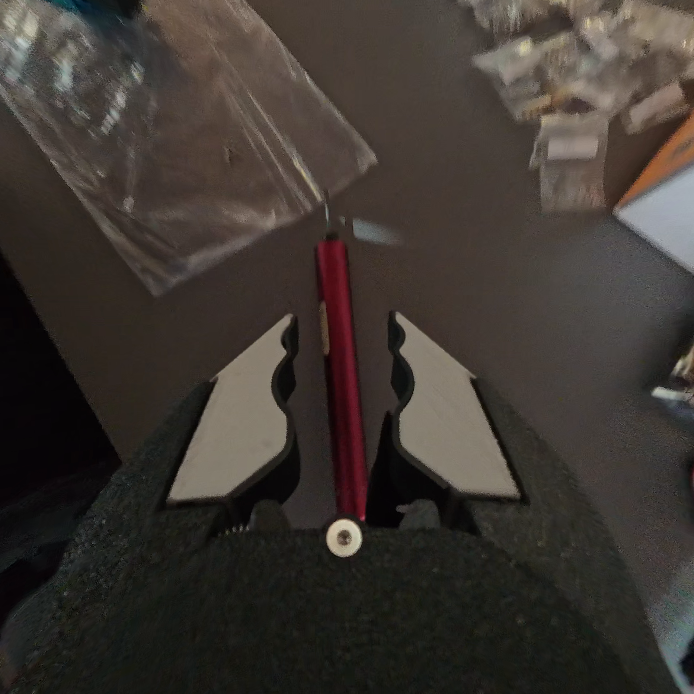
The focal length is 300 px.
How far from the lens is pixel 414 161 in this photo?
200 mm

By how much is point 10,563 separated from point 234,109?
0.402m

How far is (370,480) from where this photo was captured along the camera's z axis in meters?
0.183

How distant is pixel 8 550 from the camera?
9.18 inches

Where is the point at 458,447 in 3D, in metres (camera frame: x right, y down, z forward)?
(0.027, 0.024, 0.072)

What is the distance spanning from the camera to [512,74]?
19.8cm

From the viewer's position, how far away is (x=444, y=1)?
0.209 meters

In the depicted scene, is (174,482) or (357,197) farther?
(357,197)

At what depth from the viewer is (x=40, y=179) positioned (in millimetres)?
203

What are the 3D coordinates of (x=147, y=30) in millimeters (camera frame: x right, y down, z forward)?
(-140, -222, 211)

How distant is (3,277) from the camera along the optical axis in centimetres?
20.0

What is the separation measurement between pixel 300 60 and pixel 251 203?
108 millimetres

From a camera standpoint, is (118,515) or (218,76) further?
(218,76)

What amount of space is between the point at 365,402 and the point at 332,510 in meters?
0.068

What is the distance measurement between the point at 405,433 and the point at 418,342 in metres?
0.043

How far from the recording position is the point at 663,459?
18.1cm

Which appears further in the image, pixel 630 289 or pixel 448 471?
pixel 630 289

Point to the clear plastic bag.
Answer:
(191, 144)
